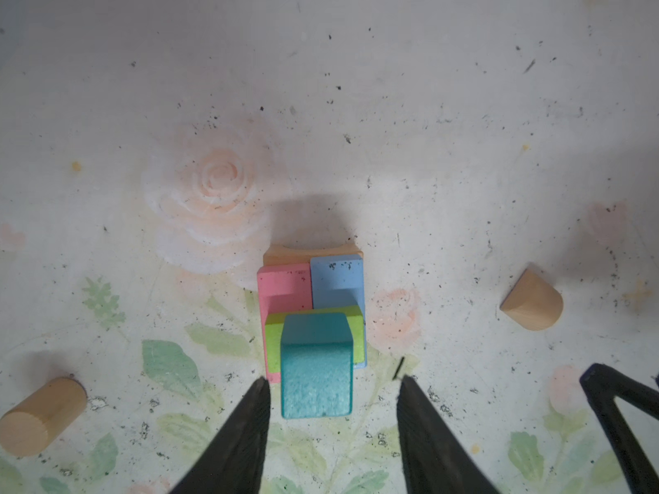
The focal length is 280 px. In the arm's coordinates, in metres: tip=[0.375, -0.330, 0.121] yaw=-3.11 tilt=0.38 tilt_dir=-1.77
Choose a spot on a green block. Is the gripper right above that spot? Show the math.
Green block: at (272, 342)
Where the gripper would land: (329, 370)
Gap right in the image ≈ -0.025 m
Gap up in the image ≈ -0.002 m
Image right, in the arm's axes = (cos(yaw), sin(yaw)) = (cos(-3.11), sin(-3.11)) = (-1.000, -0.032)
Image up, in the arm's axes = (-sin(yaw), cos(yaw)) = (0.032, -1.000)
Move = gap right · image right + gap up · image up = -0.025 · (-1.000, -0.032) + (-0.002) · (0.032, -1.000) = (0.025, 0.003) m
New position = tip + move = (0.375, -0.330) + (0.025, 0.003) = (0.400, -0.327) m
Length of the move = √(0.025² + 0.003²) = 0.025 m
Lined up (within 0.02 m)? 0.025 ≥ 0.02, so no
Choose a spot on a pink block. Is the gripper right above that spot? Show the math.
Pink block: at (283, 286)
Where the gripper would land: (329, 370)
Gap right in the image ≈ -0.020 m
Gap up in the image ≈ 0.021 m
Image right, in the arm's axes = (cos(yaw), sin(yaw)) = (cos(-3.11), sin(-3.11)) = (-1.000, -0.032)
Image up, in the arm's axes = (-sin(yaw), cos(yaw)) = (0.032, -1.000)
Move = gap right · image right + gap up · image up = -0.020 · (-1.000, -0.032) + 0.021 · (0.032, -1.000) = (0.021, -0.020) m
New position = tip + move = (0.375, -0.330) + (0.021, -0.020) = (0.396, -0.350) m
Length of the move = √(0.021² + (-0.020)²) = 0.029 m
Lined up (within 0.02 m)? 0.029 ≥ 0.02, so no
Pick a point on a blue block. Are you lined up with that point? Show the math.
Blue block: at (337, 278)
Where the gripper would land: (329, 370)
Gap right in the image ≈ 0.009 m
Gap up in the image ≈ 0.024 m
Image right, in the arm's axes = (cos(yaw), sin(yaw)) = (cos(-3.11), sin(-3.11)) = (-1.000, -0.032)
Image up, in the arm's axes = (-sin(yaw), cos(yaw)) = (0.032, -1.000)
Move = gap right · image right + gap up · image up = 0.009 · (-1.000, -0.032) + 0.024 · (0.032, -1.000) = (-0.008, -0.024) m
New position = tip + move = (0.375, -0.330) + (-0.008, -0.024) = (0.367, -0.354) m
Length of the move = √((-0.008)² + (-0.024)²) = 0.025 m
Lined up (within 0.02 m)? 0.025 ≥ 0.02, so no
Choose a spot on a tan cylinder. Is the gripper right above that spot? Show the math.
Tan cylinder: at (41, 417)
Where the gripper would land: (329, 370)
Gap right in the image ≈ -0.166 m
Gap up in the image ≈ -0.055 m
Image right, in the arm's axes = (cos(yaw), sin(yaw)) = (cos(-3.11), sin(-3.11)) = (-1.000, -0.032)
Image up, in the arm's axes = (-sin(yaw), cos(yaw)) = (0.032, -1.000)
Move = gap right · image right + gap up · image up = -0.166 · (-1.000, -0.032) + (-0.055) · (0.032, -1.000) = (0.164, 0.060) m
New position = tip + move = (0.375, -0.330) + (0.164, 0.060) = (0.539, -0.270) m
Length of the move = √(0.164² + 0.060²) = 0.175 m
Lined up (within 0.02 m)? 0.175 ≥ 0.02, so no
